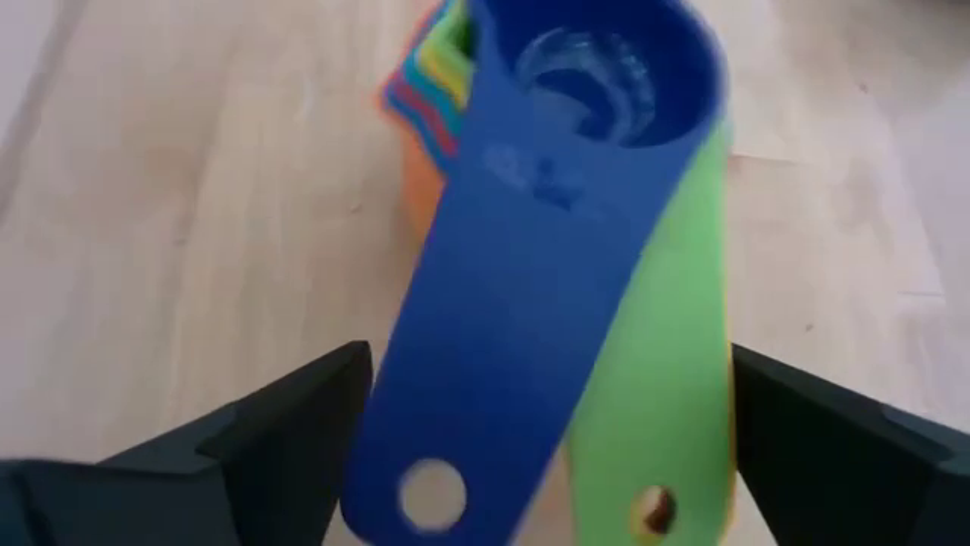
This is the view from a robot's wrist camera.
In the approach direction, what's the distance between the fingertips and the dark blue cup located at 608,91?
0.006 metres or so.

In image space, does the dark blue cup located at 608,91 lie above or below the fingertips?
In the picture, the dark blue cup located at 608,91 is above the fingertips.

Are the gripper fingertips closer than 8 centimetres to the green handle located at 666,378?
yes

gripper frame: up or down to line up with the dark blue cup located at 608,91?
Shift up.

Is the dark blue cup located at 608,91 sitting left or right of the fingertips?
The dark blue cup located at 608,91? right.

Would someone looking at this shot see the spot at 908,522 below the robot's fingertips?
Yes.

